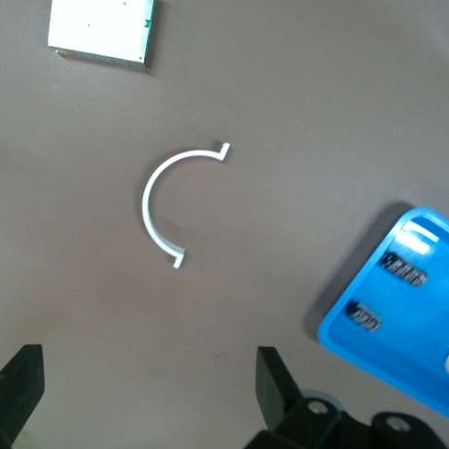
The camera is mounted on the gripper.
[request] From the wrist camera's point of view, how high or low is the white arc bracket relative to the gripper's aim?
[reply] up by 5 mm
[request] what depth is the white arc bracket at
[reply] 553 mm
